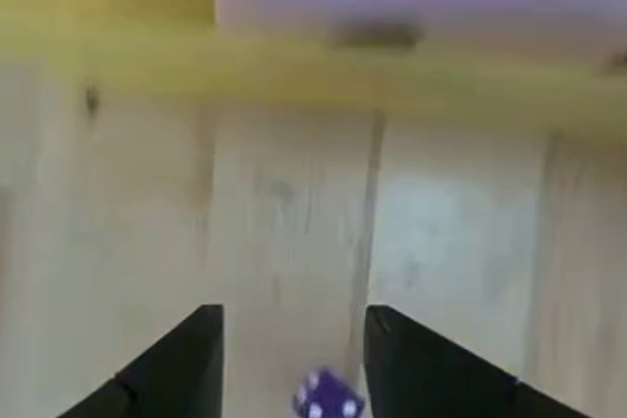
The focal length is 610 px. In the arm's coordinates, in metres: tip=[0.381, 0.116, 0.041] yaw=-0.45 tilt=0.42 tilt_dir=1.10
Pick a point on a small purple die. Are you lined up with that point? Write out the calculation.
Small purple die: at (331, 405)
Spot straight below the gripper: (278, 308)
Error right in the picture ≈ 0.012 m
Error up in the picture ≈ -0.022 m
Picture right, in the arm's axes = (cos(yaw), sin(yaw)) = (cos(-0.45), sin(-0.45)) = (0.900, -0.435)
Picture up, in the arm's axes = (-sin(yaw), cos(yaw)) = (0.435, 0.900)
Move = error right × picture right + error up × picture up = 0.012 × (0.900, -0.435) + (-0.022) × (0.435, 0.900) = (0.001, -0.025) m
Target = tip + move = (0.381, 0.116) + (0.001, -0.025) = (0.382, 0.091) m
Length of the move = √(0.001² + (-0.025)²) = 0.025 m
Lined up (within 0.02 m)? 0.025 ≥ 0.02, so no
